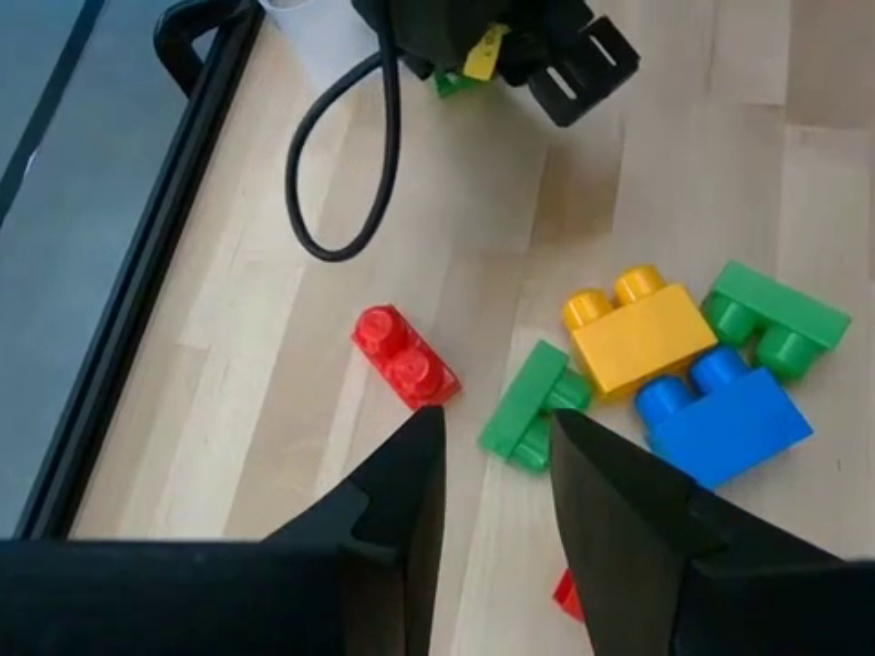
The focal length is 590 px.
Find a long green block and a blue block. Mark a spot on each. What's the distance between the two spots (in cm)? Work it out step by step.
Long green block: at (753, 303), depth: about 30.0 cm
Blue block: at (720, 430), depth: about 28.3 cm
Offset across the image: about 6.7 cm
Depth offset = 30.0 - 28.3 = 1.7 cm
Straight-line distance = sqrt(offset across the image^2 + depth offset^2) = sqrt(6.7^2 + 1.7^2) = 6.9 cm
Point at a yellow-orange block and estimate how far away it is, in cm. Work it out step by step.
Position in the image: (638, 338)
Edge pixels: (577, 356), (689, 298)
Size in the image = sqrt((689 - 577)^2 + (356 - 298)^2) = 126 px
Actual size: about 6.6 cm
Depth = focal length * actual size / size in the image = 590 * 6.6 / 126 = 30.9 cm
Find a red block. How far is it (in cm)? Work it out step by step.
Position in the image: (420, 379)
Edge pixels: (363, 314), (442, 403)
Size in the image = sqrt((442 - 363)^2 + (403 - 314)^2) = 119 px
Actual size: about 6.6 cm
Depth = focal length * actual size / size in the image = 590 * 6.6 / 119 = 32.7 cm
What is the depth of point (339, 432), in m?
0.35
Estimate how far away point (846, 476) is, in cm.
29.4
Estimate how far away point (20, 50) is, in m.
1.78
